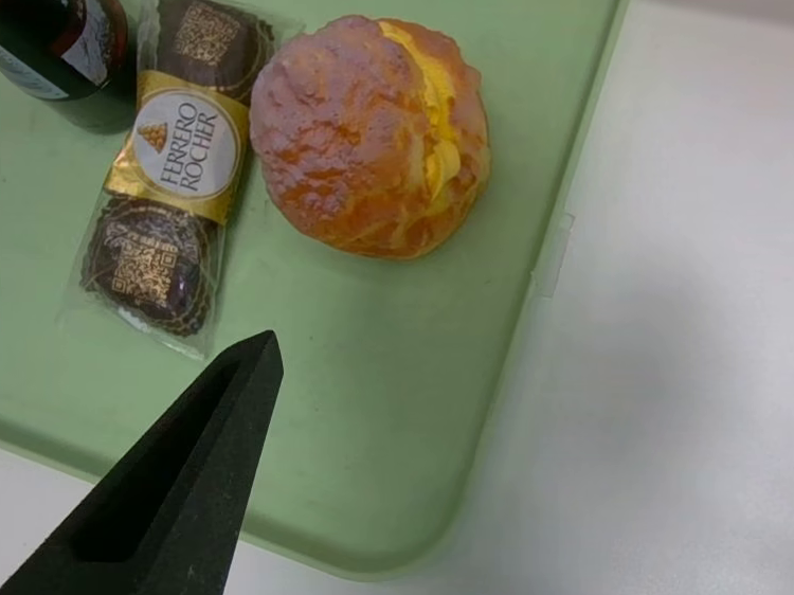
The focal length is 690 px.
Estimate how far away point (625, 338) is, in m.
0.233
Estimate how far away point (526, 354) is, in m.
0.237
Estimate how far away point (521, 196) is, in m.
0.243
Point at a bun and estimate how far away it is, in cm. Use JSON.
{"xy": [370, 134], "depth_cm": 19.4}
